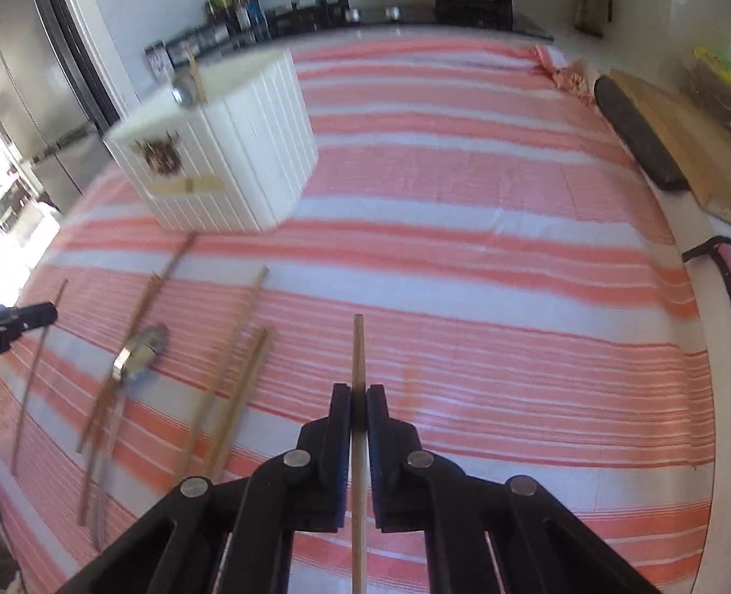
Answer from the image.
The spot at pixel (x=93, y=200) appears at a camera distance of 39.8 cm.
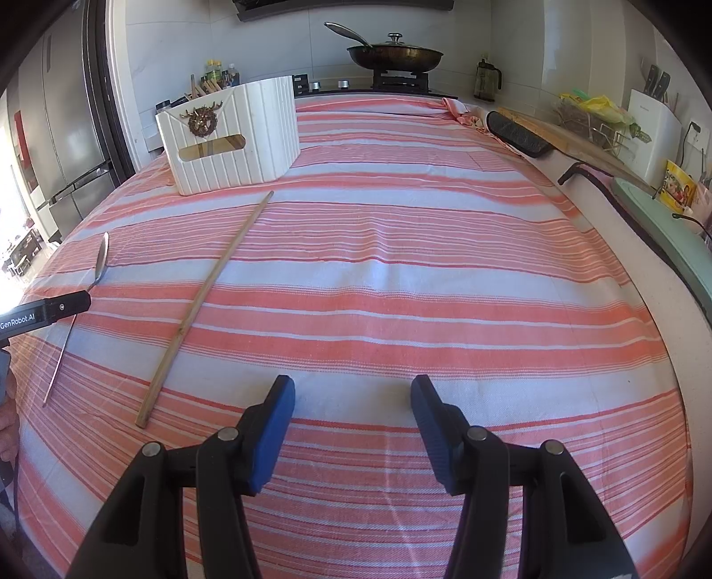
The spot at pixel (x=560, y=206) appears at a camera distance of 23.6 cm.
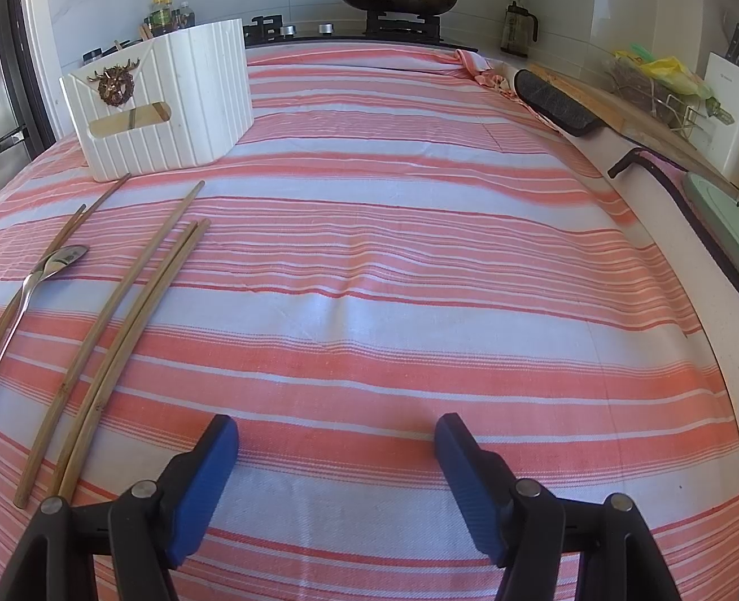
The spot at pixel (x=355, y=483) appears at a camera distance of 10.3 cm.
